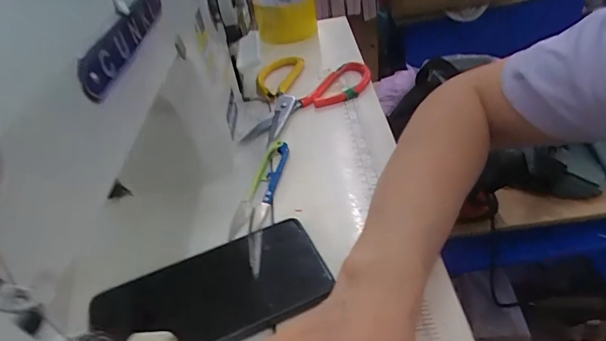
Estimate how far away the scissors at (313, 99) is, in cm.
48.9
